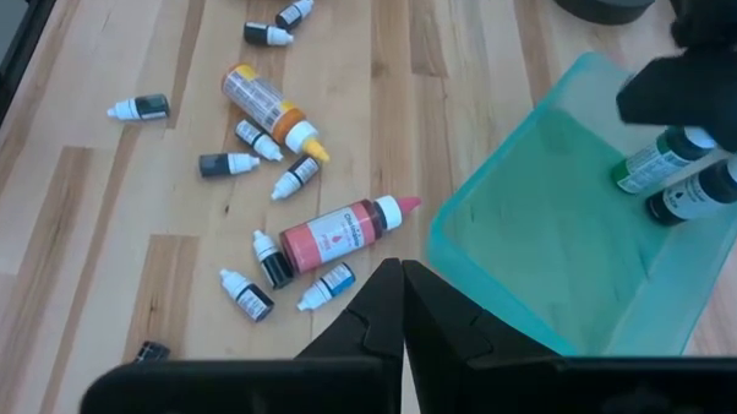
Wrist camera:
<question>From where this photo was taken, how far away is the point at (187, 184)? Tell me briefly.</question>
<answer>Close to 13.2 inches.</answer>
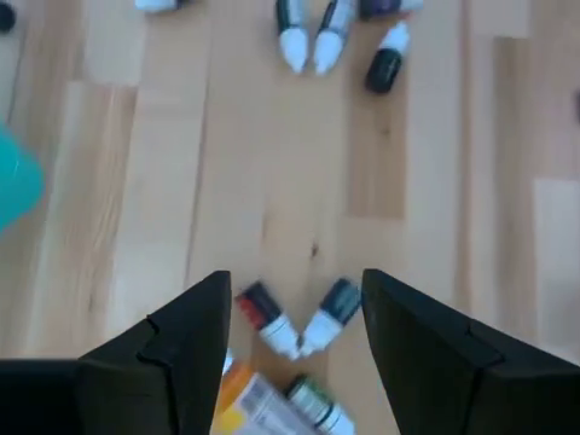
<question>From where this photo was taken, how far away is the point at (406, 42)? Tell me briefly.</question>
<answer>Close to 10.3 inches.</answer>
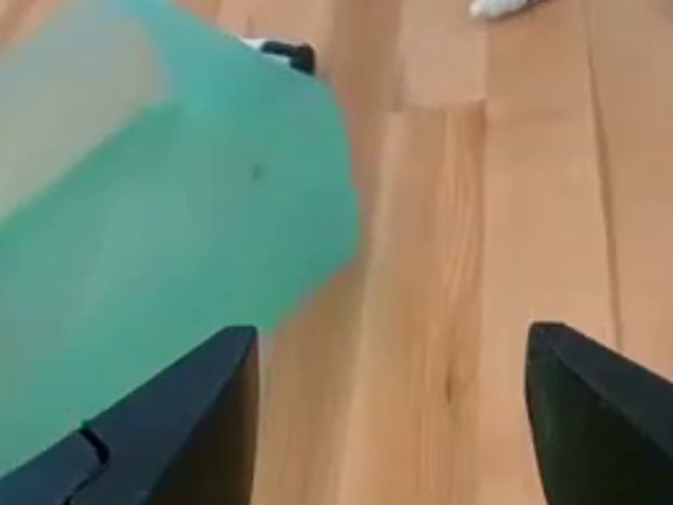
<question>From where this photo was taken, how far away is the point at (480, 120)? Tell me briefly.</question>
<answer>Close to 14.1 inches.</answer>
